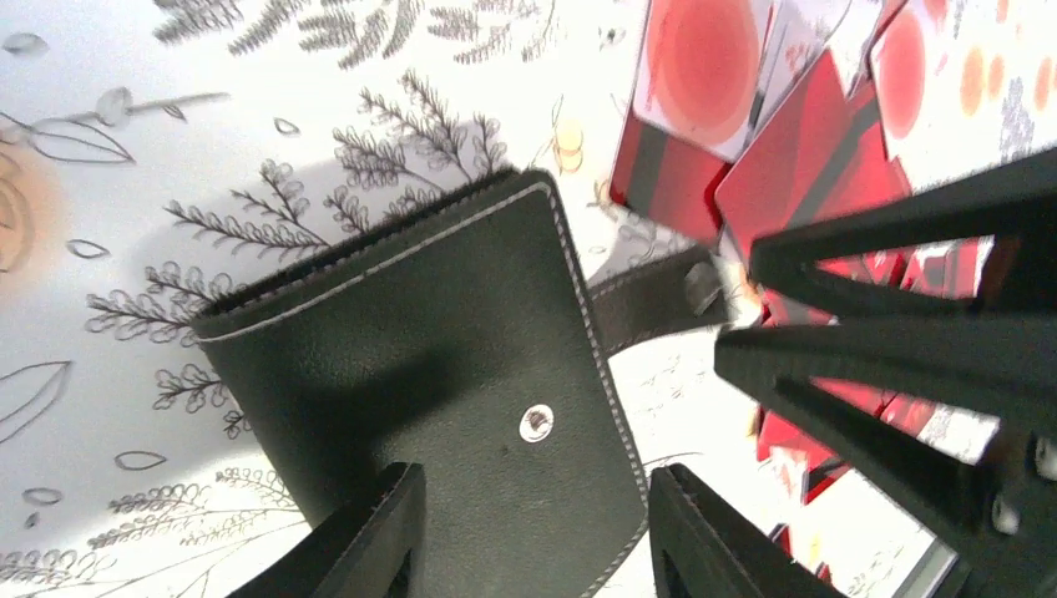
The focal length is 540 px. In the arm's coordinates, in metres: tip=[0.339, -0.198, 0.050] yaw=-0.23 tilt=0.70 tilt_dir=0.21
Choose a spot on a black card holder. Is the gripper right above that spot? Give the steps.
Black card holder: at (409, 351)
Where the gripper would land: (473, 447)
Gap right in the picture ~ -0.013 m
Gap up in the picture ~ 0.023 m
Picture right, in the arm's axes = (cos(yaw), sin(yaw)) = (cos(-0.23), sin(-0.23)) = (0.974, -0.228)
Picture up, in the arm's axes = (-sin(yaw), cos(yaw)) = (0.228, 0.974)
Move = gap right * picture right + gap up * picture up = -0.013 * (0.974, -0.228) + 0.023 * (0.228, 0.974) = (-0.007, 0.025) m
Target = tip + move = (0.339, -0.198) + (-0.007, 0.025) = (0.332, -0.173) m
Length of the move = sqrt((-0.007)**2 + 0.025**2) = 0.026 m
Lined up (within 0.02 m)? 0.026 >= 0.02, so no
